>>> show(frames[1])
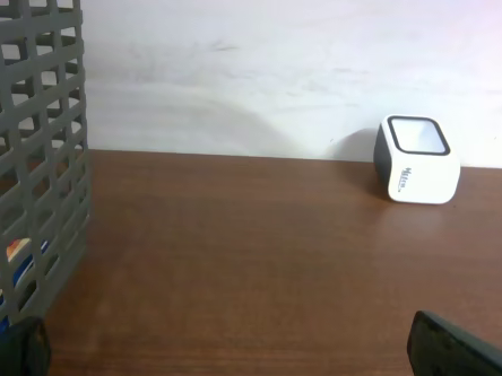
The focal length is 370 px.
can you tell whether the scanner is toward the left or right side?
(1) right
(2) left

1

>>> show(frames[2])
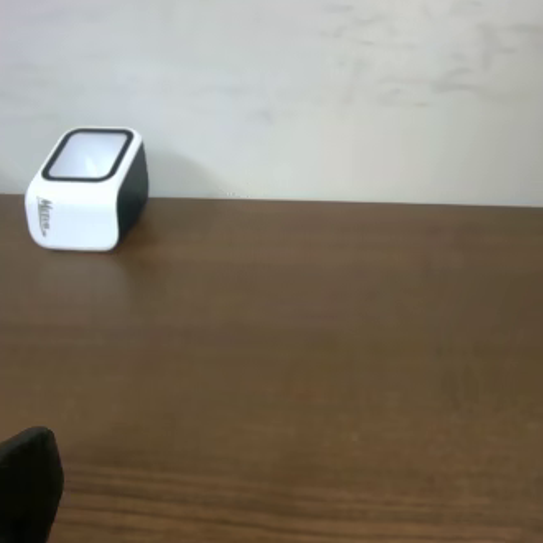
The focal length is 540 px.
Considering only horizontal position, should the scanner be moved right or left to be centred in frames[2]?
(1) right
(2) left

1

